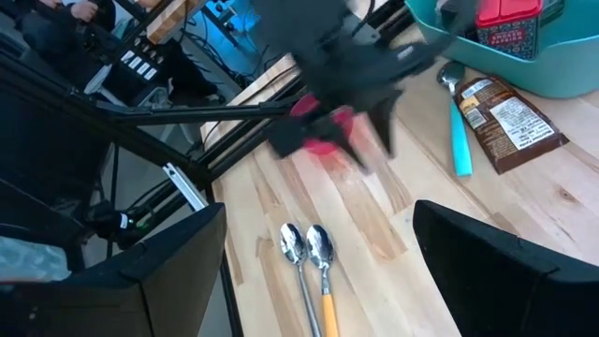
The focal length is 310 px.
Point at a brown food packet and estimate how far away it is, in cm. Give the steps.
Pixel: (518, 135)
Endpoints: (486, 78), (533, 157)
Apparent span = sqrt((533 - 486)**2 + (157 - 78)**2) = 92 px
Real span ~ 11.4 cm
Depth = focal length * real span / apparent span = 310 * 11.4 / 92 = 38.4 cm
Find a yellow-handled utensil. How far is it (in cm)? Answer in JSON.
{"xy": [321, 249], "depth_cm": 42.5}
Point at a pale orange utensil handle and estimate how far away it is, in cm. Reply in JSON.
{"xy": [329, 308], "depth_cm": 39.7}
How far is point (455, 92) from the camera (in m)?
0.432
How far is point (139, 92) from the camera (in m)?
1.696
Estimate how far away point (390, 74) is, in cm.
23.8
